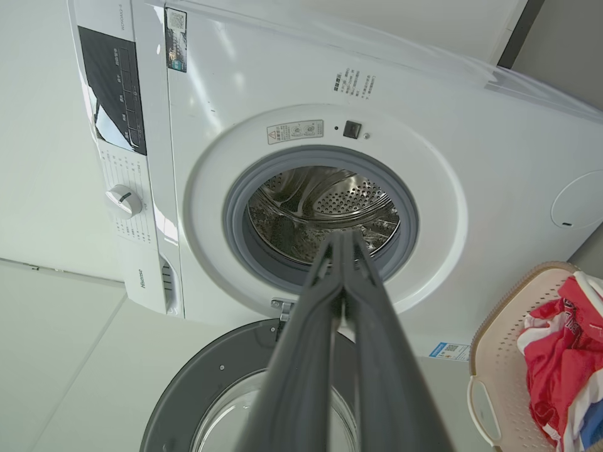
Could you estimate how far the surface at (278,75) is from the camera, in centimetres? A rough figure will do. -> Around 38 centimetres.
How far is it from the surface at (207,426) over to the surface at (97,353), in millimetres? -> My estimate is 1042 millimetres.
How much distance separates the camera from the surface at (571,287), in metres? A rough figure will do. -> Roughly 0.42 metres from the viewpoint.
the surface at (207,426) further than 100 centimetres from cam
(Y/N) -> N.
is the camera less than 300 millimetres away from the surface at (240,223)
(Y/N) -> N.
